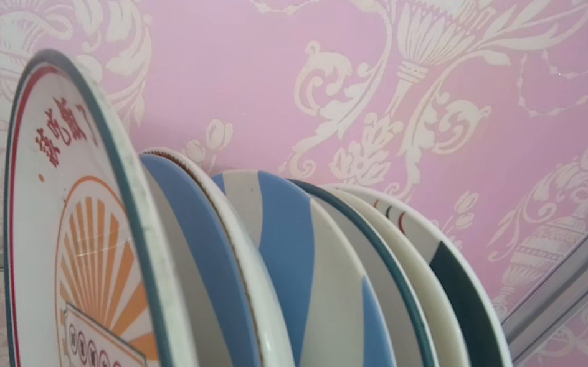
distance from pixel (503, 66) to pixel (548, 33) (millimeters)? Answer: 36 mm
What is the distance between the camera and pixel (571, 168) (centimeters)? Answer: 47.7 cm
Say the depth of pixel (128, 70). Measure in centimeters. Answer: 27.6 cm
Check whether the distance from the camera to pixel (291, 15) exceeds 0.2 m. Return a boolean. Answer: True
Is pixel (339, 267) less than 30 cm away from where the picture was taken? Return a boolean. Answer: True
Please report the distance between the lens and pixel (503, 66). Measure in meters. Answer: 0.385 m
